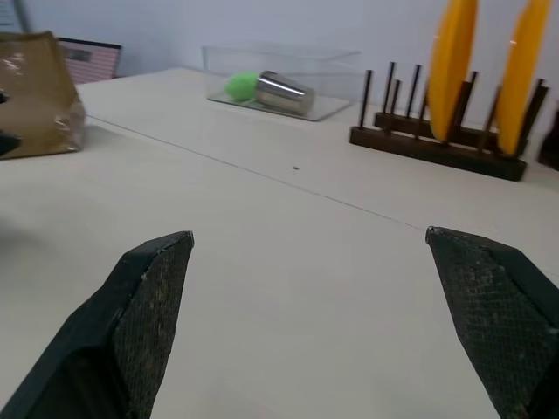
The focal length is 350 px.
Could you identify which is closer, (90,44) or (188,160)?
(188,160)

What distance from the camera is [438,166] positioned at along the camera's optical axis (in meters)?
0.416

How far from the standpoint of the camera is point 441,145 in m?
0.427

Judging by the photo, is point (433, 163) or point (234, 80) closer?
point (433, 163)

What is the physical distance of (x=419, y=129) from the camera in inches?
16.86

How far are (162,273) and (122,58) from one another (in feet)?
3.619

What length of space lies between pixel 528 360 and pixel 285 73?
55.4cm

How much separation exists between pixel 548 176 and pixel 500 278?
0.433 meters

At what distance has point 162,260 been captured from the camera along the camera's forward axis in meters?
0.080

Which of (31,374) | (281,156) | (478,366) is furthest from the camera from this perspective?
(281,156)

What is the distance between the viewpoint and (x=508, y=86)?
0.340 meters

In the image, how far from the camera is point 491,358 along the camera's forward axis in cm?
7.3

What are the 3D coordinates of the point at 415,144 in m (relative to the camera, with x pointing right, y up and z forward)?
(0.175, 0.082, 0.430)

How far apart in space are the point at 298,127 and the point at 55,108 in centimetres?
31.8

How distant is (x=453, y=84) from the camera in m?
0.361

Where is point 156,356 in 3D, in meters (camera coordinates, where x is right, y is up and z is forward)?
(-0.026, -0.032, 0.074)

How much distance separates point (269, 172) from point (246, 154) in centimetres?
5.6

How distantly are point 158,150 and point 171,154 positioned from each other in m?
0.020

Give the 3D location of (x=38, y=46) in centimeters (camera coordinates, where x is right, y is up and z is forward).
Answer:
(-27.1, 18.7, 38.8)

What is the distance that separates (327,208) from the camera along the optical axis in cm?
31.6

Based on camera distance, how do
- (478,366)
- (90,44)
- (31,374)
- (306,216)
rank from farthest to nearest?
(90,44)
(306,216)
(478,366)
(31,374)

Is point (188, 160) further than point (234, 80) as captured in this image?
No

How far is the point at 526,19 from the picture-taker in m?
0.321
